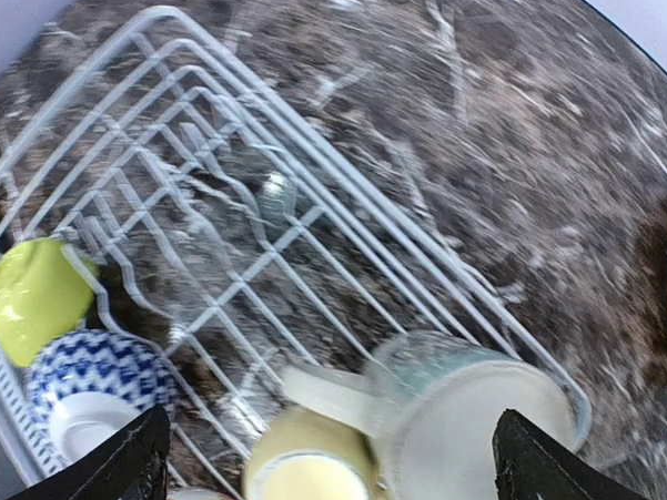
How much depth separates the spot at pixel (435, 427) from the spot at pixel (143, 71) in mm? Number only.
239
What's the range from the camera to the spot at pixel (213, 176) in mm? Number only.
320
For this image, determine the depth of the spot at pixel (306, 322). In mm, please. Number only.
289
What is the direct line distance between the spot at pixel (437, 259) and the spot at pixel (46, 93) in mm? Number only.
513
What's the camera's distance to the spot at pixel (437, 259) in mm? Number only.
289
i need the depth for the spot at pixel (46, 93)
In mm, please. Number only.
371
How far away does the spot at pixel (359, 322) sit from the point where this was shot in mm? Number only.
285
